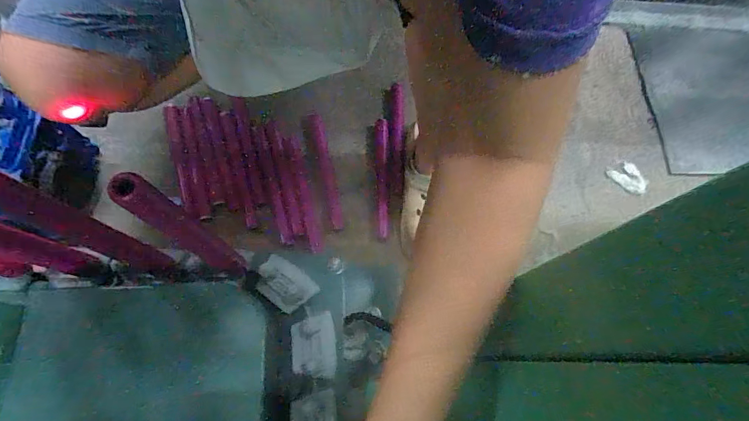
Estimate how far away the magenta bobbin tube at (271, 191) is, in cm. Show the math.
Endpoints: (260, 125), (288, 245)
Physical size ≈ 19.4 cm
Size in pixels = √((288 - 260)² + (245 - 125)²) = 123 px
Focal length ≈ 390 px
Distance from the camera = focal length · physical size / size in pixels = 390 · 19.4 / 123 = 61.5 cm
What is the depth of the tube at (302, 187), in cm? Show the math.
Endpoints: (290, 137), (318, 250)
Physical size ≈ 18.2 cm
Size in pixels = √((318 - 290)² + (250 - 137)²) = 116 px
Distance from the camera = focal length · physical size / size in pixels = 390 · 18.2 / 116 = 61.2 cm
